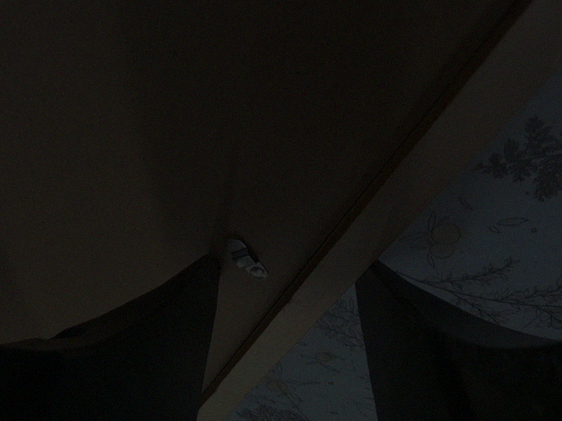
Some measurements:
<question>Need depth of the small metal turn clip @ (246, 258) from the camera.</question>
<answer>14.5 cm</answer>
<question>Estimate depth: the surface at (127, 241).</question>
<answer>15.3 cm</answer>
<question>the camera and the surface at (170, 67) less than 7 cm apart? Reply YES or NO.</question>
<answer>NO</answer>
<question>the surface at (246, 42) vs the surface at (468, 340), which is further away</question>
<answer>the surface at (246, 42)</answer>
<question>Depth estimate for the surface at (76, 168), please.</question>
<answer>13.7 cm</answer>
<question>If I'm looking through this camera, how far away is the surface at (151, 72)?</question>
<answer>11.2 cm</answer>
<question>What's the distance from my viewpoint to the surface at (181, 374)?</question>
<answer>9.7 cm</answer>
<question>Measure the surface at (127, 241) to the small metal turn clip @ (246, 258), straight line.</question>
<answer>4.9 cm</answer>
